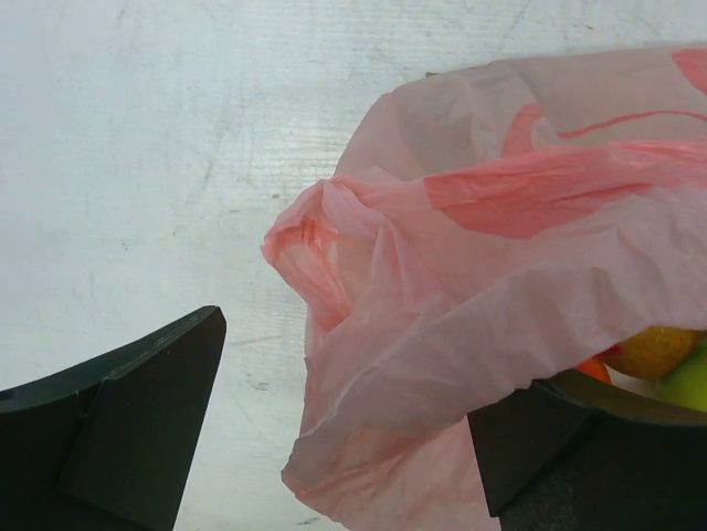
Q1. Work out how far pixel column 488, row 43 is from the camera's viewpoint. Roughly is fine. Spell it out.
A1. Twenty-six centimetres.

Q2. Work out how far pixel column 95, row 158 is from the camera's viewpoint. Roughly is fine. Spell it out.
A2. Twenty-nine centimetres.

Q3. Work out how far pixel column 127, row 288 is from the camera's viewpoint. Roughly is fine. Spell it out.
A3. Thirty centimetres.

